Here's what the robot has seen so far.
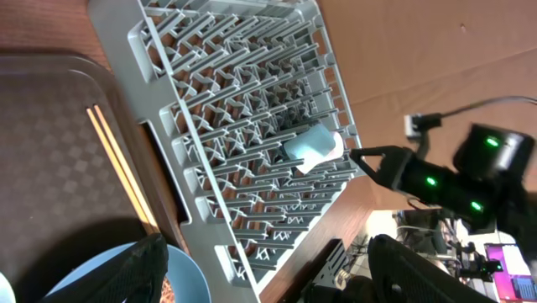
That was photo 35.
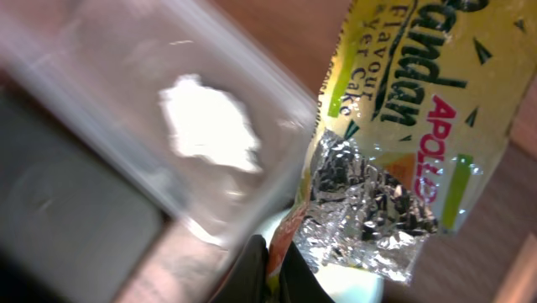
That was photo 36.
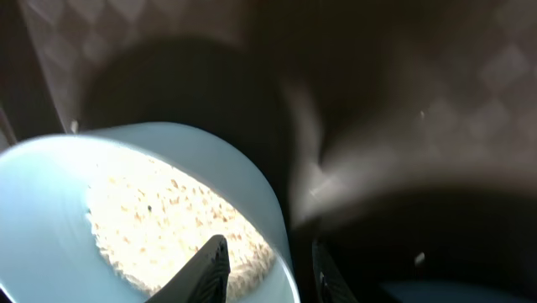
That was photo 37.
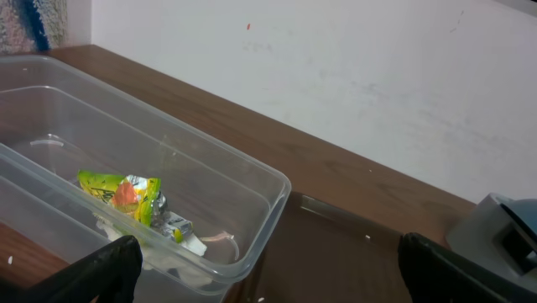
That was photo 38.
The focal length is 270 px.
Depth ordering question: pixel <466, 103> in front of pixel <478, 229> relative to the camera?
no

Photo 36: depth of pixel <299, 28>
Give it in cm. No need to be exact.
The distance between the camera and pixel <299, 28> comes out to 30 cm.

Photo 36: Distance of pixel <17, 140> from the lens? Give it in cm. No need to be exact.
Pixel <17, 140> is at a depth of 31 cm.

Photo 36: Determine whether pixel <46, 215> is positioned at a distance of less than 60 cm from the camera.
yes

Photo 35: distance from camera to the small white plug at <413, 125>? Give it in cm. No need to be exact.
Looking through the camera, the small white plug at <413, 125> is about 42 cm away.

